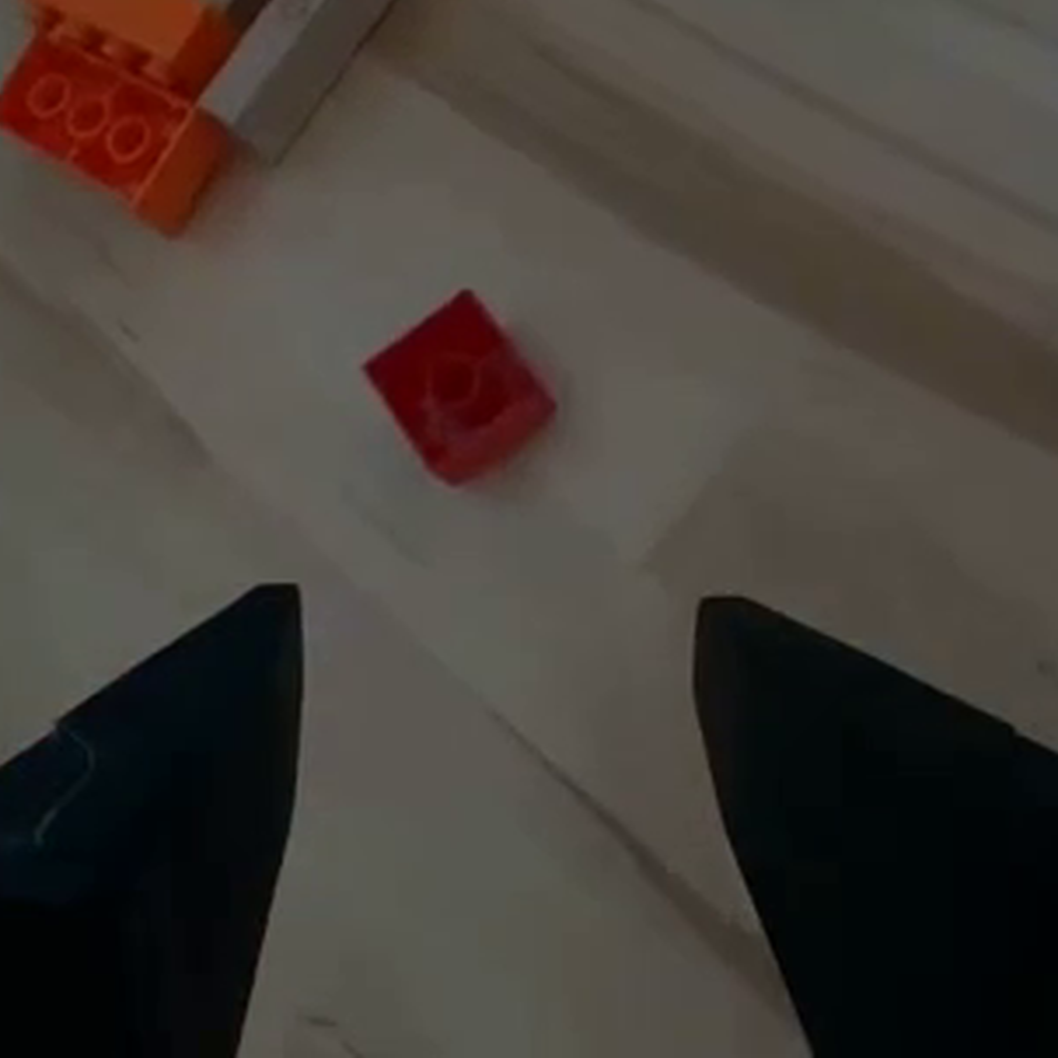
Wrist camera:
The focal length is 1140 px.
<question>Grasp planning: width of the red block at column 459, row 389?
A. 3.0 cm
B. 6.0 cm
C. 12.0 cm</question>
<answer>A</answer>
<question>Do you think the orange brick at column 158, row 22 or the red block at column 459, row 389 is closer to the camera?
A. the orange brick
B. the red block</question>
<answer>B</answer>
